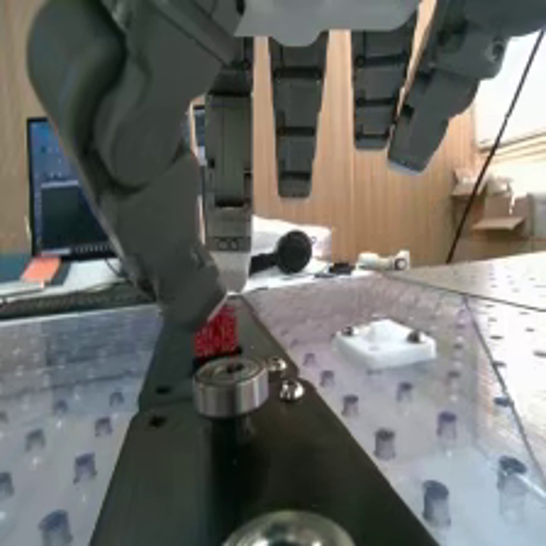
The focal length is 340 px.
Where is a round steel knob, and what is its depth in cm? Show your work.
Pixel: (235, 386)
Endpoints: (193, 387), (266, 387)
Size in the image = 266 - 193 = 73 px
True size ≈ 2.2 cm
Depth = focal length * true size / size in the image = 340 * 2.2 / 73 = 10.2 cm
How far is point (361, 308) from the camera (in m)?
0.276
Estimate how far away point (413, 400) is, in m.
0.132
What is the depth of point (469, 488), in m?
0.089
